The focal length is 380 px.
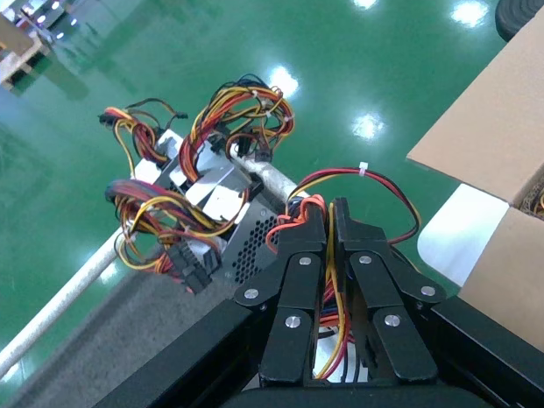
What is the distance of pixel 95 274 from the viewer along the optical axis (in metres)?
0.619

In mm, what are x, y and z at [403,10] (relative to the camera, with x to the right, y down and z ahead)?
(712, -1051, 2006)

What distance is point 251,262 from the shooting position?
0.412 metres

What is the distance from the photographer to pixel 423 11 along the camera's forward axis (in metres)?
1.924

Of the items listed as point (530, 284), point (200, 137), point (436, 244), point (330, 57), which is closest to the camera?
point (530, 284)

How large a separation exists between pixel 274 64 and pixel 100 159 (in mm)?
1610

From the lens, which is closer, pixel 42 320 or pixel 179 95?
pixel 42 320

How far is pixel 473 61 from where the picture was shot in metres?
1.635

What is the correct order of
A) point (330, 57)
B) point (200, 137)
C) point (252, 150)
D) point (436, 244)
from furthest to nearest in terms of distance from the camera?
point (330, 57), point (436, 244), point (252, 150), point (200, 137)

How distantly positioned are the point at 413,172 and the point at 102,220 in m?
2.096

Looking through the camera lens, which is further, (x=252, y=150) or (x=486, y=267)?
(x=252, y=150)

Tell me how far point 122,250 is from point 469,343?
0.406 m

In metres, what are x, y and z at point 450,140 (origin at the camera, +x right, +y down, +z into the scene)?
(0.200, -0.071, 0.410)

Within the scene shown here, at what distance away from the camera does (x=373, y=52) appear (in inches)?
77.85

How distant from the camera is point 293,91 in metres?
2.161

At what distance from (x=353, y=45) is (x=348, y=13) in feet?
0.934

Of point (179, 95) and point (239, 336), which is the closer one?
point (239, 336)

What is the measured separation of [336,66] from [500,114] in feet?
5.959

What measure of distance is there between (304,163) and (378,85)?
538 millimetres

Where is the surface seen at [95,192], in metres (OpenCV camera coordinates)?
(-1.281, -0.086, 2.897)

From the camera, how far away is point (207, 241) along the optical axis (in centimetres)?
37.4

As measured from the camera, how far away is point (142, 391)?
77 millimetres

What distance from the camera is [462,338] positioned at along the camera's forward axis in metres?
0.088
